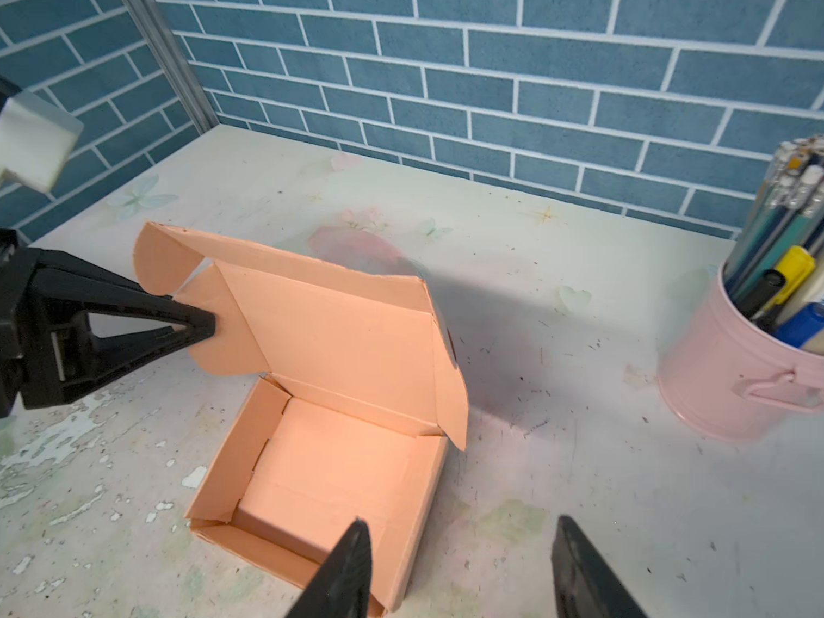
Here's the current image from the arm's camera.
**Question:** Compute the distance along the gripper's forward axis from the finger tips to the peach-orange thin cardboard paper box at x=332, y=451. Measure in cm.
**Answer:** ~16.9 cm

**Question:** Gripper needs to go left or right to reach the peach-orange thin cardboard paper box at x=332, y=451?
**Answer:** left

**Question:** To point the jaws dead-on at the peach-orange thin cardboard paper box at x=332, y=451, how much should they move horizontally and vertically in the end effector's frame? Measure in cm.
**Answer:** 10.0 cm left; 13.7 cm down

